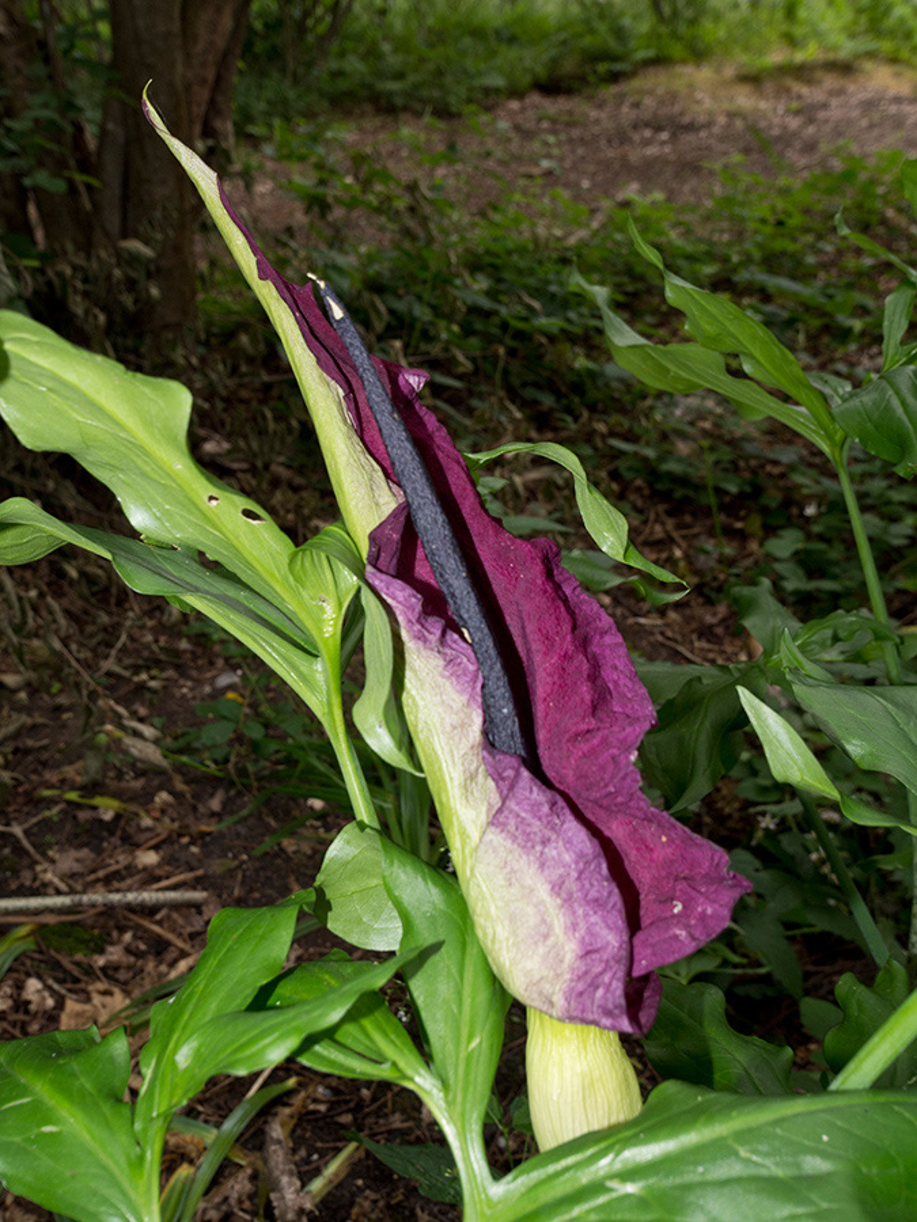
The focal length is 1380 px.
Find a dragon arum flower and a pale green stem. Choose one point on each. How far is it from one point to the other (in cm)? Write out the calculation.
Dragon arum flower: at (501, 690), depth ≈ 48.1 cm
Pale green stem: at (867, 562), depth ≈ 85.0 cm
Offset across the image ≈ 24.4 cm
Depth offset = 85.0 - 48.1 = 36.9 cm
Total distance = √(offset across the image² + depth offset²) = √(24.4² + 36.9²) = 44.2 cm
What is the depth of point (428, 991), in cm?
49.1
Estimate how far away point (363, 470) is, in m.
0.495
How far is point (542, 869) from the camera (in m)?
0.452
